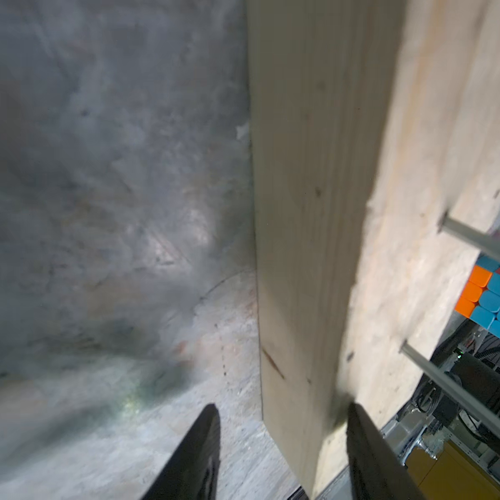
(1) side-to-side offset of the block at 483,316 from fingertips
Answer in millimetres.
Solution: 201 to the right
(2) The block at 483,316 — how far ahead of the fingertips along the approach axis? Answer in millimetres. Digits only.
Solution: 161
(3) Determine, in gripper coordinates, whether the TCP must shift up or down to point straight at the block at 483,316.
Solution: down
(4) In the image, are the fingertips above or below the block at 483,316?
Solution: below
